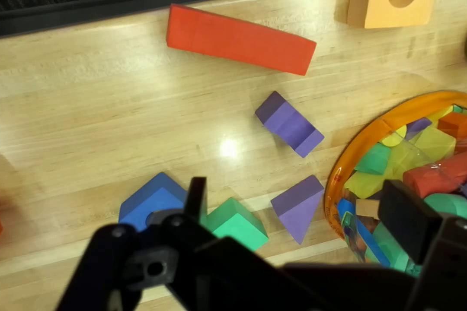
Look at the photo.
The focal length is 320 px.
Q: Next: overall length of the red block @ (208, 33). Tell me briefly.
A: Looks like 149mm.
